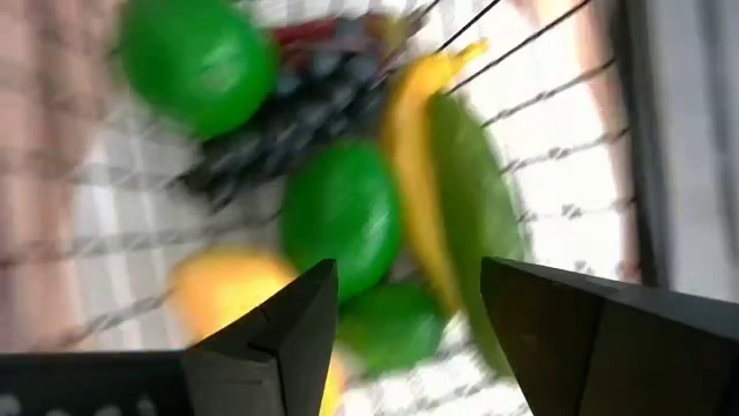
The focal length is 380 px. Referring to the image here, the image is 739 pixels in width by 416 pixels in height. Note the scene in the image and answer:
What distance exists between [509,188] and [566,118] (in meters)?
0.131

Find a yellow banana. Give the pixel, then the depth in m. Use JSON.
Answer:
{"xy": [411, 173], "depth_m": 0.183}

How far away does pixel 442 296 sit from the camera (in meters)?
0.187

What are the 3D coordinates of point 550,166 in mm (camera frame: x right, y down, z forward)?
(126, -30, 268)

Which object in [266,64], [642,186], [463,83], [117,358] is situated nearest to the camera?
[117,358]

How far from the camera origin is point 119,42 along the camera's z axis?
14.7 centimetres

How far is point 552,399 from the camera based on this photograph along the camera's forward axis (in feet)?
0.239

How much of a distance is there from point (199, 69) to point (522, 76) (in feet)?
0.709

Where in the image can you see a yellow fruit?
[225,288]

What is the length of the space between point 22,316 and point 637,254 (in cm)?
39.8

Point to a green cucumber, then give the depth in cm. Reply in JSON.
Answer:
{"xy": [473, 208], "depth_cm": 17.5}

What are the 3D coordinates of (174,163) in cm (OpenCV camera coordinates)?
(-11.8, -2.6, 21.8)

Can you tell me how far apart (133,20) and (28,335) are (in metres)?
0.178

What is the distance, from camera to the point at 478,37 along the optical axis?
259 millimetres

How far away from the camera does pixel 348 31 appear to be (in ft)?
0.600

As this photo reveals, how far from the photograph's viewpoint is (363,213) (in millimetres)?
170

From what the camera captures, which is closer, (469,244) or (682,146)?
(469,244)

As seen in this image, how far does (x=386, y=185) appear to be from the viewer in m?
0.176

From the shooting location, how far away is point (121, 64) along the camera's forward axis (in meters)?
0.150

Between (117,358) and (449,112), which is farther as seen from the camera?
(449,112)
